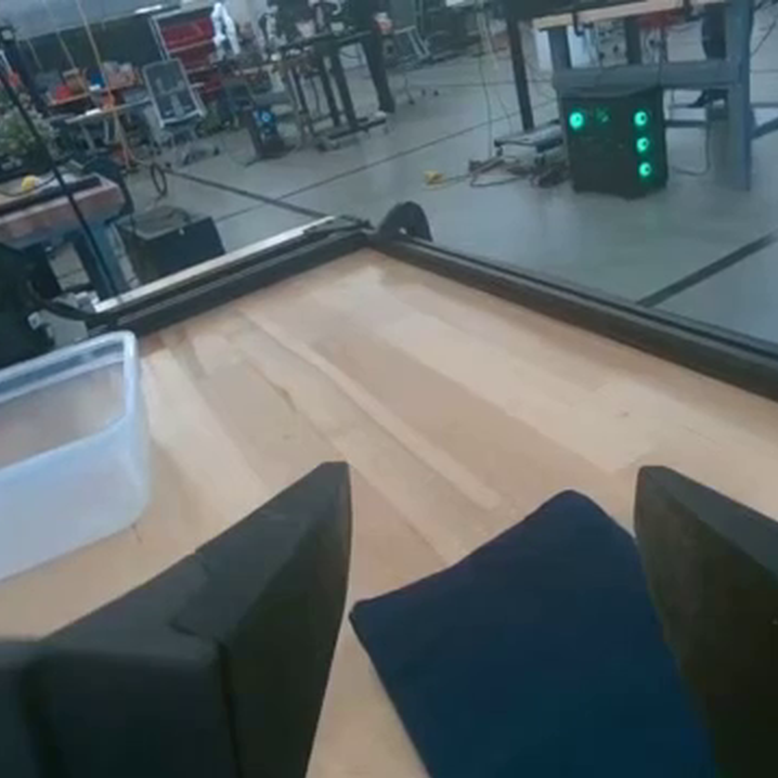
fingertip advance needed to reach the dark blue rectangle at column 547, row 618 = 110 mm.
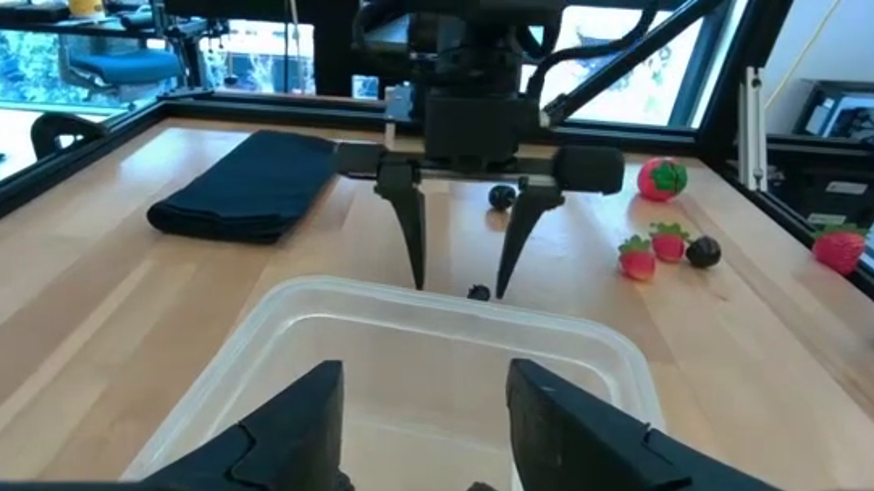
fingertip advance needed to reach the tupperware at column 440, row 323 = 127 mm.
